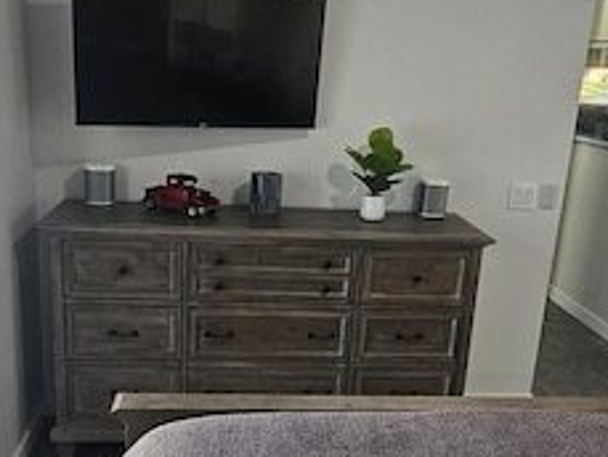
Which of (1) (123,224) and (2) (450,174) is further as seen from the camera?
(2) (450,174)

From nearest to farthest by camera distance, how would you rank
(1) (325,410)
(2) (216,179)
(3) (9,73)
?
(1) (325,410), (3) (9,73), (2) (216,179)

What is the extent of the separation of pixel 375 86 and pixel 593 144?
2351 millimetres

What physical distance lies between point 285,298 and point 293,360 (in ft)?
0.82

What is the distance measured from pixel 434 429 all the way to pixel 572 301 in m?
3.58

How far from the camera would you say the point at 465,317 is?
2.67m

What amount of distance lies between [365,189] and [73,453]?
63.7 inches

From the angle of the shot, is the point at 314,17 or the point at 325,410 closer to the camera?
the point at 325,410

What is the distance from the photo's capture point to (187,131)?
112 inches

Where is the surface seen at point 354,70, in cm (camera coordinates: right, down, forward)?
(21, -66, 287)

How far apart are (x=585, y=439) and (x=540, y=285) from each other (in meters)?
1.72

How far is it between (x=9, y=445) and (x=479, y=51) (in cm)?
244

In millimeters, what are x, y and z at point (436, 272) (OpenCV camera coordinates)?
(516, 173, 2631)

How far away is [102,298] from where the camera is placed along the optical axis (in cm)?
251

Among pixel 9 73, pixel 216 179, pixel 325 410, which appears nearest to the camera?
pixel 325 410

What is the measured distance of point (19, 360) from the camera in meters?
2.66

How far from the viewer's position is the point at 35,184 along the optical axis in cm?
278

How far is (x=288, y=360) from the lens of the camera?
8.63 feet

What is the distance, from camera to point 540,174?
306 cm

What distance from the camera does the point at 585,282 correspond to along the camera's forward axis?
4.61 metres

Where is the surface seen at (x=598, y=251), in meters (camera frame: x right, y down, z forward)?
(1.95, 0.15, 4.47)

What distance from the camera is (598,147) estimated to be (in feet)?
14.8

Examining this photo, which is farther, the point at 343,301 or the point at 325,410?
the point at 343,301
